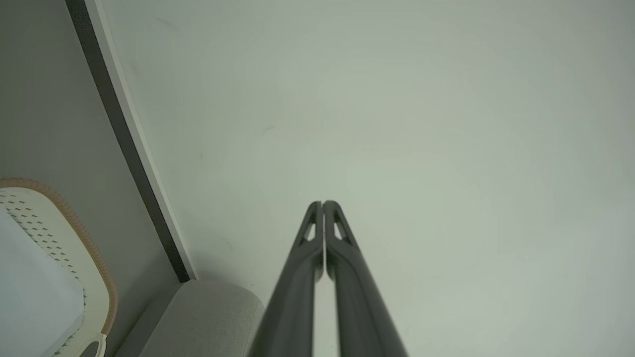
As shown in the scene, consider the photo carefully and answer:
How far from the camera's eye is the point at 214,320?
0.601 metres

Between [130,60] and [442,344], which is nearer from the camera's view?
[130,60]

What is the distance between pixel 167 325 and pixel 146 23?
677mm

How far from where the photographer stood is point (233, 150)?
0.587 meters

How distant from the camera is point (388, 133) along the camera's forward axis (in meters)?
0.553

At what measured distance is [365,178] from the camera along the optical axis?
612mm

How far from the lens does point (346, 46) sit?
0.470m

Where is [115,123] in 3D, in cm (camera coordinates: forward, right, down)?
(56.0, -48.3, -15.5)

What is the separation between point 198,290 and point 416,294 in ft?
2.284

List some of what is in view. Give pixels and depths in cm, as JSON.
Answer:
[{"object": "basket", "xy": [64, 258], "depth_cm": 36.7}]

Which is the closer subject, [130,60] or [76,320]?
[76,320]

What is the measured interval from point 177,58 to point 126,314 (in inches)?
25.36

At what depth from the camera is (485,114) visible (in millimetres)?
520

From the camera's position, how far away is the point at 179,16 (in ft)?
1.478

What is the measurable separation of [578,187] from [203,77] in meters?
0.934

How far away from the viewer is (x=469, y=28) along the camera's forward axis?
1.460ft

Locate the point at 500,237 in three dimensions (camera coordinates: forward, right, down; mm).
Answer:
(680, 523, 140)

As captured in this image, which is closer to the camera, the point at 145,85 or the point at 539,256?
the point at 145,85
